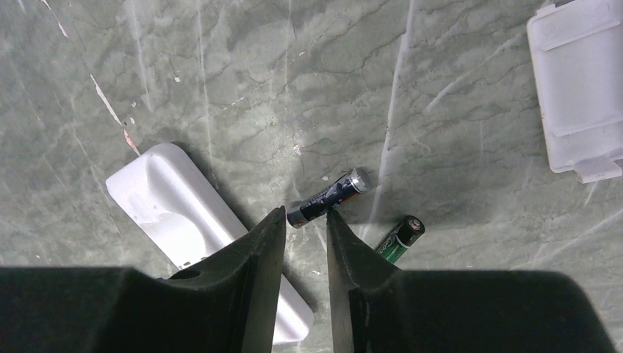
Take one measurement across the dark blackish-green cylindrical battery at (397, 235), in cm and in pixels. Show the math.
Actual size: about 1.0 cm
Endpoints: (391, 229), (409, 246)
Apparent size = sqrt((409 - 391)^2 + (246 - 229)^2) = 25 px
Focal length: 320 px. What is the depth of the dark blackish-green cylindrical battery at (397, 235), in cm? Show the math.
Depth = focal length * actual size / apparent size = 320 * 1.0 / 25 = 12.8 cm
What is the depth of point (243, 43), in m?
0.119
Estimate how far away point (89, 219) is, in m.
0.199
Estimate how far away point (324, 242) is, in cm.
16.1
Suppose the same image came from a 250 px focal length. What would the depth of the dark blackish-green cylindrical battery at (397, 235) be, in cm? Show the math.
Depth = focal length * actual size / apparent size = 250 * 1.0 / 25 = 10.0 cm
